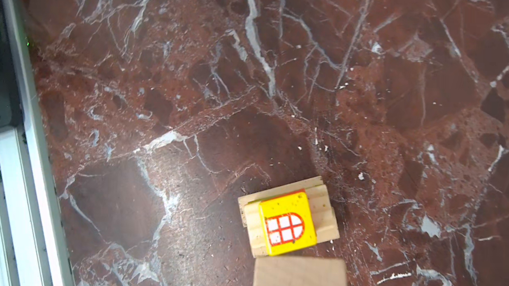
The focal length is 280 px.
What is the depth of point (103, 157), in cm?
27.6
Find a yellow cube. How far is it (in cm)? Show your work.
Position in the image: (290, 232)
Endpoints: (264, 228), (311, 217)
Apparent size = sqrt((311 - 264)^2 + (228 - 217)^2) = 48 px
Physical size ≈ 2.8 cm
Distance = focal length * physical size / apparent size = 280 * 2.8 / 48 = 16.3 cm
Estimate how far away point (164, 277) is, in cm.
26.1
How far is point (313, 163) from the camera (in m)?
0.27
